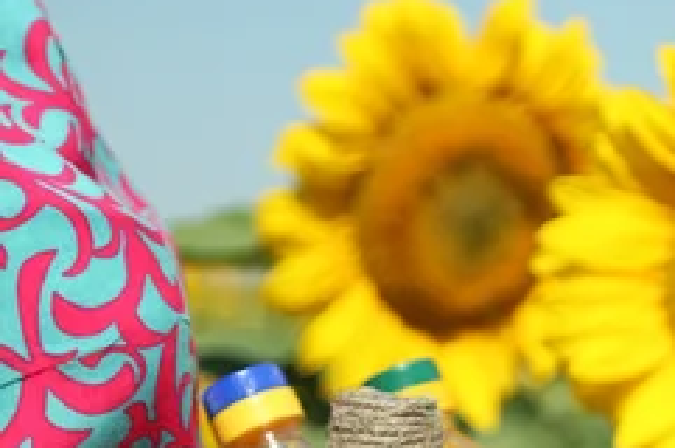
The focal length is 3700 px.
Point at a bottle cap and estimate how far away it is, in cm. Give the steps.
Location: (385, 438)
Edge pixels: (331, 435), (441, 438)
Size in the image = sqrt((441 - 331)^2 + (438 - 435)^2) = 110 px
Real size ≈ 4.2 cm
Distance from the camera = focal length * real size / size in the image = 3700 * 4.2 / 110 = 141.3 cm
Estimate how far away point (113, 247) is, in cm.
145.1
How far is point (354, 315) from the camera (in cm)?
227.2
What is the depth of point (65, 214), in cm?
143.2
